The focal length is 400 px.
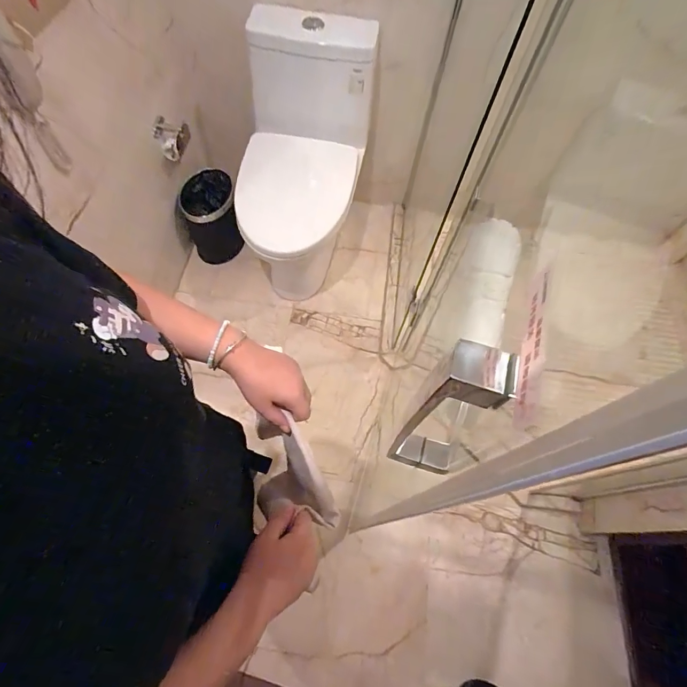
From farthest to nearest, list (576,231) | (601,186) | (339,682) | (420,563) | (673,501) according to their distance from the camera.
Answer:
1. (576,231)
2. (601,186)
3. (420,563)
4. (339,682)
5. (673,501)

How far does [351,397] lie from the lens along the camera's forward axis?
1.538 metres

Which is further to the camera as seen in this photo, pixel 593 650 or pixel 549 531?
pixel 549 531

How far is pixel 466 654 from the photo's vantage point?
3.928 ft

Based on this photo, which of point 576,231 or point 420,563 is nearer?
point 420,563

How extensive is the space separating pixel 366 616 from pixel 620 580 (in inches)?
29.63

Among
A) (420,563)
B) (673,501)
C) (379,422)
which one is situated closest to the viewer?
(673,501)

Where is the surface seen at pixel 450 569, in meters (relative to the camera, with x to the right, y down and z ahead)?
(0.341, 0.723, 1.276)

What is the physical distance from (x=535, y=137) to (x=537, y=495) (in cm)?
135.3

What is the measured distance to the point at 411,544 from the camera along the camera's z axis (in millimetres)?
1264

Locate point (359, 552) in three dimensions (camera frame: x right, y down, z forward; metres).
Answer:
(0.050, 0.666, 1.268)

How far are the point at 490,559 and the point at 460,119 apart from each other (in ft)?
5.203

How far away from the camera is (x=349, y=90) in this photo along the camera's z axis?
144.7 cm

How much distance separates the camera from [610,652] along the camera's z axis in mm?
1089

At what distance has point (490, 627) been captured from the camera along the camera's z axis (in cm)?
123.3

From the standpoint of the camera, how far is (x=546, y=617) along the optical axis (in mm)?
1201

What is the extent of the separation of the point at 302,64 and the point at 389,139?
1.909 feet

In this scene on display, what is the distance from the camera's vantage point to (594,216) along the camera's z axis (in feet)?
5.746

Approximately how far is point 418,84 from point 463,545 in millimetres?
1669

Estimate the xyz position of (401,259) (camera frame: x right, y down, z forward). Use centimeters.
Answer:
(26.7, -38.7, 183.2)

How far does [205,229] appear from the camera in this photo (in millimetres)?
1728

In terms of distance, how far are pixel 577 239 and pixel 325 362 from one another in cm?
130.8

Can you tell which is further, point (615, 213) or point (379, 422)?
point (615, 213)
